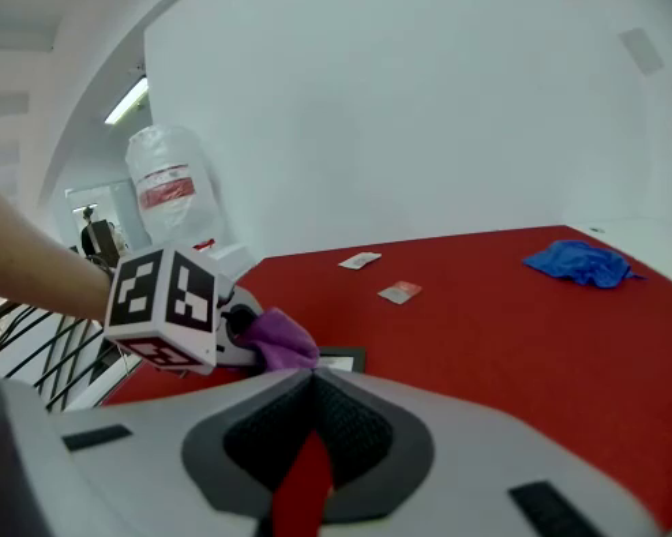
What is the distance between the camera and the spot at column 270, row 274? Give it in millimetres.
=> Around 642 millimetres.
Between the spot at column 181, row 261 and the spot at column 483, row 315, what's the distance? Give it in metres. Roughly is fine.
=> 0.41 metres
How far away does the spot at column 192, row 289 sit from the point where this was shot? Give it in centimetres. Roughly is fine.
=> Roughly 13 centimetres from the viewpoint.
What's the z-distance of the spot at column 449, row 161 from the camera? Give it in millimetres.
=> Depth: 577 millimetres.
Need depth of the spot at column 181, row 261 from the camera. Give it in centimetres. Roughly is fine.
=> I'd estimate 12 centimetres.
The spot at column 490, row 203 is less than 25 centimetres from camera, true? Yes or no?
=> no
